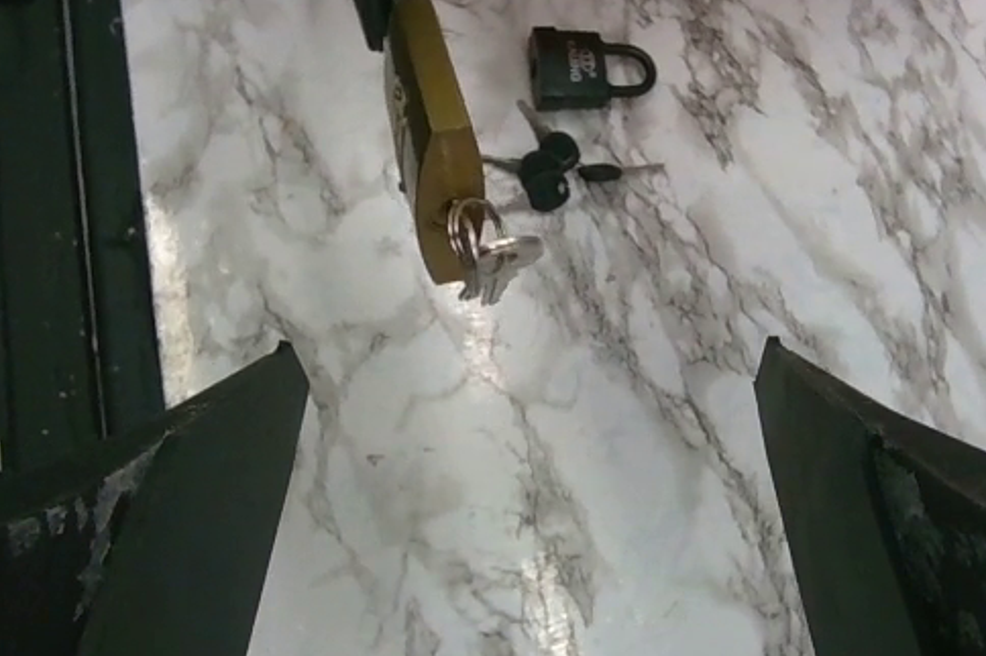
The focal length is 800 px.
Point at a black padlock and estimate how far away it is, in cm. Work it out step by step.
Pixel: (569, 60)
Endpoints: (591, 33), (591, 108)
Apparent span = 108 - 33 = 75 px
Physical span: about 5.3 cm
Distance from the camera = focal length * physical span / apparent span = 800 * 5.3 / 75 = 56.5 cm
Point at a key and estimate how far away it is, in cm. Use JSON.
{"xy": [591, 172], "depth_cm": 52.9}
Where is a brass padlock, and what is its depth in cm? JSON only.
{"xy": [434, 137], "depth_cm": 16.9}
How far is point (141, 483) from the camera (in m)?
0.093
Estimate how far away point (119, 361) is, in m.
0.458
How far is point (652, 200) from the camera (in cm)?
54.3
